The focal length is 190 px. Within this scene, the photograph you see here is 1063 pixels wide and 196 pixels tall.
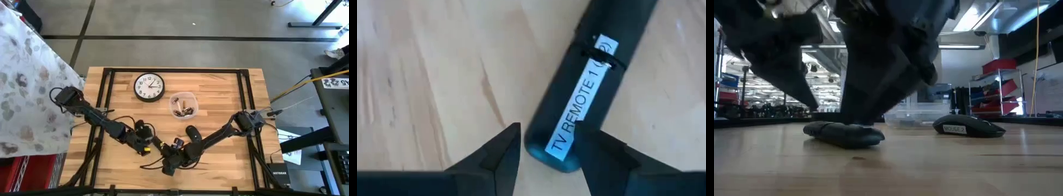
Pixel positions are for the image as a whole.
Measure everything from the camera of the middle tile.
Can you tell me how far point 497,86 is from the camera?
141 mm

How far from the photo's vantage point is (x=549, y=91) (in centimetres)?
12.6

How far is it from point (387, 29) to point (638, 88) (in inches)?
7.92

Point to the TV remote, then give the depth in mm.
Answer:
(592, 88), 117 mm

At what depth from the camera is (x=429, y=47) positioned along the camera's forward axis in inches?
5.99

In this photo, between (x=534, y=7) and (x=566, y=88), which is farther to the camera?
(x=534, y=7)

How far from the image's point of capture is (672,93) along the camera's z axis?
12.8 cm

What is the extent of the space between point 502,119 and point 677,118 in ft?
0.384

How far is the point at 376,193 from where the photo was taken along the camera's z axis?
0.036 m

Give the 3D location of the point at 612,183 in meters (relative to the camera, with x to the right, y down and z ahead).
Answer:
(0.029, 0.030, 0.068)

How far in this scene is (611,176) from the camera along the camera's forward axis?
69mm

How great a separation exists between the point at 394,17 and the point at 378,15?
15 mm

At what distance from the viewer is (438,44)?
0.498 feet

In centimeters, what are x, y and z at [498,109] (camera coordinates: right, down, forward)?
(-2.3, 0.8, 13.7)

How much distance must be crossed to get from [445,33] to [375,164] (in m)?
0.109

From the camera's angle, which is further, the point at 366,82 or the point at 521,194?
the point at 366,82

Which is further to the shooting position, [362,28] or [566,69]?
[362,28]

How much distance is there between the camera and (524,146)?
0.405 ft
